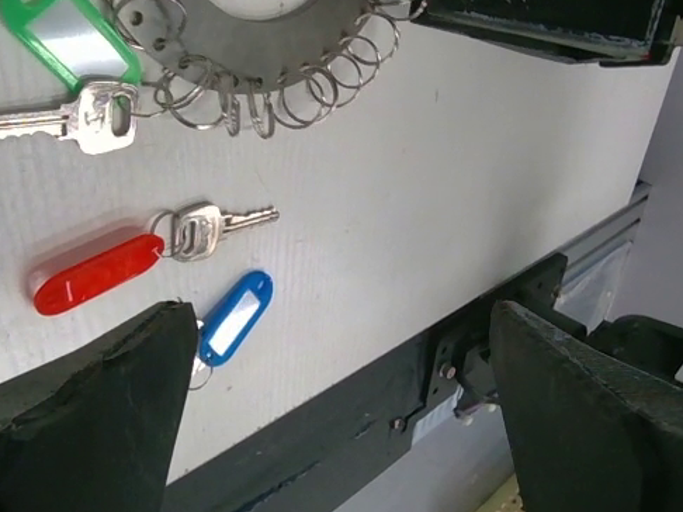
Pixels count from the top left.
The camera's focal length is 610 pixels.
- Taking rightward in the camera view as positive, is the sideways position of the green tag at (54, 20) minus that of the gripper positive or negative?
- negative
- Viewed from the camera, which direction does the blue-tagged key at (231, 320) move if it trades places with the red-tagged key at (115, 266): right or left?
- left
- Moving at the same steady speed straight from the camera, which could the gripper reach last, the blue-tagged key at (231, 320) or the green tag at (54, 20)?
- the blue-tagged key
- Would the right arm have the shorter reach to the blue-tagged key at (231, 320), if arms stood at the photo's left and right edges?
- no
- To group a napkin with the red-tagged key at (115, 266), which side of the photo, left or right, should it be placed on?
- left
